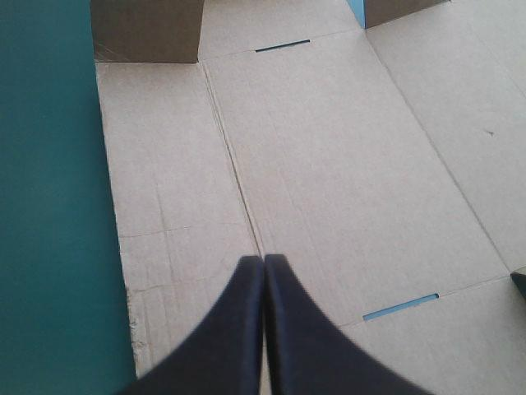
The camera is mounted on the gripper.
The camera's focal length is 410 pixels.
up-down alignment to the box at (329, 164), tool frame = Down by 3.6 cm.
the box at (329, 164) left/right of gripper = Right.
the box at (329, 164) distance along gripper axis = 21.1 cm.
